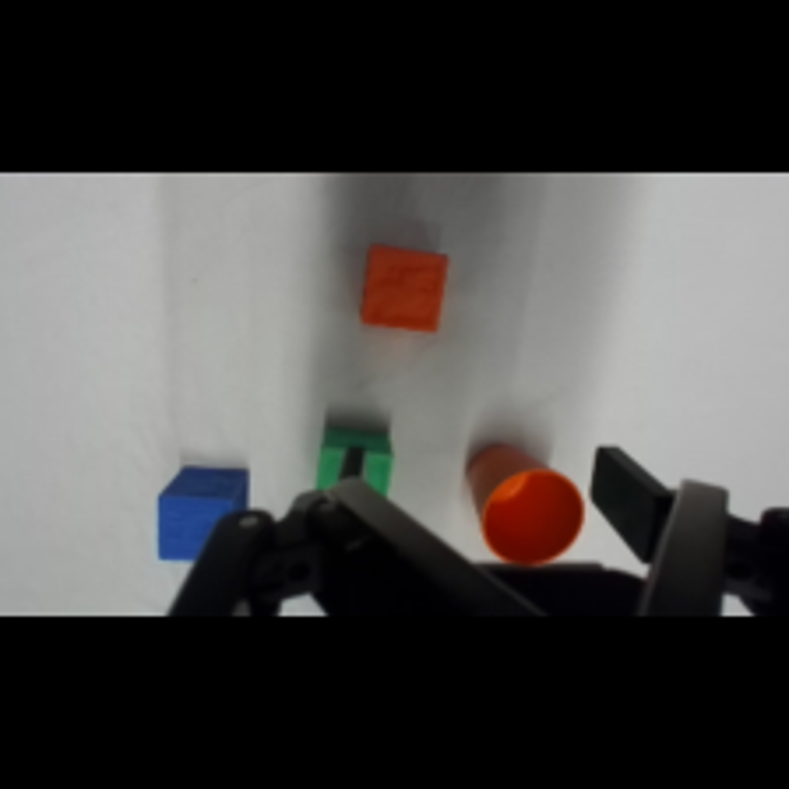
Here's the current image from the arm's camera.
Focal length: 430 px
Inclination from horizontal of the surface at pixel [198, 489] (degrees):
86
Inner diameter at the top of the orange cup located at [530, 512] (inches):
2.9
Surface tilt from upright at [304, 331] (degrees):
90
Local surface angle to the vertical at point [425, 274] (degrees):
85
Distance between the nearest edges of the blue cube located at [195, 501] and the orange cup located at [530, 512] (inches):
7.1
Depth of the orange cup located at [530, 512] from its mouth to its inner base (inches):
2.9
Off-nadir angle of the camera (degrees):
14
